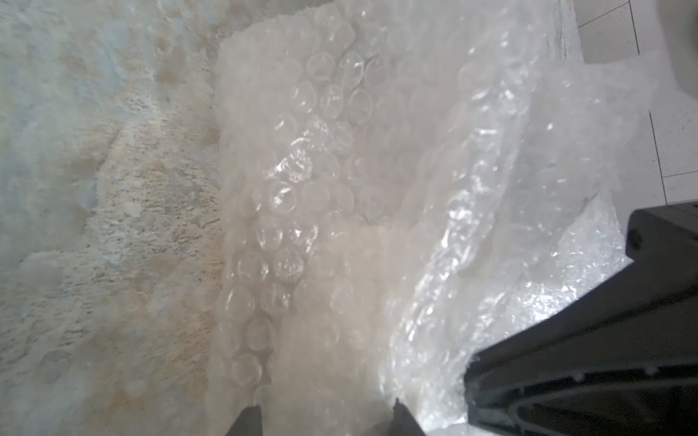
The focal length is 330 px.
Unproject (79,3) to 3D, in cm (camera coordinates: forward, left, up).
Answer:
(9.8, 8.4, 6.3)

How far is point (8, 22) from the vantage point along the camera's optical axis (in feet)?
0.285

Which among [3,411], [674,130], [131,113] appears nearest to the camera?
[3,411]

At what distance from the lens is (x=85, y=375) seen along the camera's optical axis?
9.0cm

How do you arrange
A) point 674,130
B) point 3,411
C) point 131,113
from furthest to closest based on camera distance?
point 674,130 > point 131,113 > point 3,411

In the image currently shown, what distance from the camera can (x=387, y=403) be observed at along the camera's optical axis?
0.091m

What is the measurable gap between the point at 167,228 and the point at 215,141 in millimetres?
35

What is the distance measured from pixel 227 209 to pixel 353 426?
0.078 meters

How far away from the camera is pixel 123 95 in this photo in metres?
0.103

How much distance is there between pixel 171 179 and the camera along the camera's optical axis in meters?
0.110

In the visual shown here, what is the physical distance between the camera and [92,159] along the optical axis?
0.096 meters

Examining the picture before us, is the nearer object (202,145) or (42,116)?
(42,116)

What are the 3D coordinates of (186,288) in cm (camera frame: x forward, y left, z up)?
(10.9, 5.6, -2.3)

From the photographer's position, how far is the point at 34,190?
0.087m

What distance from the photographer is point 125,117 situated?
0.338 ft

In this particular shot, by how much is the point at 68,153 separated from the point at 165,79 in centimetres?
3.8

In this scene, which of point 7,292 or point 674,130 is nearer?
point 7,292

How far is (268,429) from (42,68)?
119 mm

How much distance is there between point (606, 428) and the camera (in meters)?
0.112

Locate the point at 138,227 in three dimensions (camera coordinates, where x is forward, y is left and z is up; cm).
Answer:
(10.2, 6.8, -0.3)

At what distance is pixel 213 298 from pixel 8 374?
55 mm

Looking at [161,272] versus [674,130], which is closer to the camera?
[161,272]

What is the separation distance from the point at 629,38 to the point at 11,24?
70.4 centimetres
